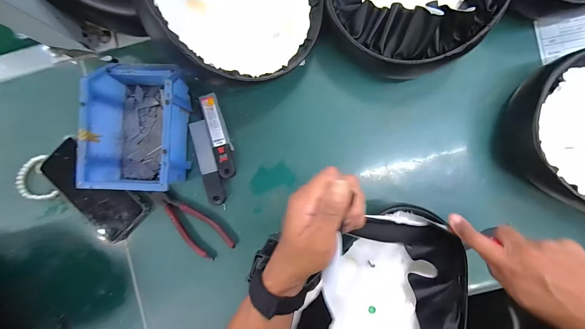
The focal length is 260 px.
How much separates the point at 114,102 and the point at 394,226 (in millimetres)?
420

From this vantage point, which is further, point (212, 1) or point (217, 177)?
point (217, 177)

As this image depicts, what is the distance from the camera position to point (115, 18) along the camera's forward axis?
1.319ft

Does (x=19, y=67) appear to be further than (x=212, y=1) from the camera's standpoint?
Yes

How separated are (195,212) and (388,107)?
1.105 feet

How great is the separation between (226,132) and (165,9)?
17.1cm

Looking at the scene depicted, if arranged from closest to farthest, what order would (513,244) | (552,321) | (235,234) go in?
1. (552,321)
2. (513,244)
3. (235,234)

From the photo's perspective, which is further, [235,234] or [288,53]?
[235,234]

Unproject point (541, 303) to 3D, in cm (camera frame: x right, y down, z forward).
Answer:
(22.4, 12.5, 23.6)

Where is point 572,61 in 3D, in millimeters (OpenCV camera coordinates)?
(353, -130, 330)

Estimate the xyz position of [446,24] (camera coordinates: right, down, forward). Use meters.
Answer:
(0.189, -0.172, 0.321)

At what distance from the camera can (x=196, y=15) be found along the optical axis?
0.309 metres

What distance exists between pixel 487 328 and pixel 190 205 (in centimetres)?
77.0

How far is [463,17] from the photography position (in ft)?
1.033

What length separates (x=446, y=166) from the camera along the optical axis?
391 mm

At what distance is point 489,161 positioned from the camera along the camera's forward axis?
38.5 cm

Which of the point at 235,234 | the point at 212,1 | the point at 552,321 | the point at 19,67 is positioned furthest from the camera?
the point at 19,67

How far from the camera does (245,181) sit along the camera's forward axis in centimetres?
40.2

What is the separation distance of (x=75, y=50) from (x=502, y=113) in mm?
642

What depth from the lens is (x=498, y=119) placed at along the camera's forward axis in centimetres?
38.4

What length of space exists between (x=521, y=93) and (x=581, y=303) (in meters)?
0.269

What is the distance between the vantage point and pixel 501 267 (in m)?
0.261

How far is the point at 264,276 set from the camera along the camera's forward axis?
0.259 meters
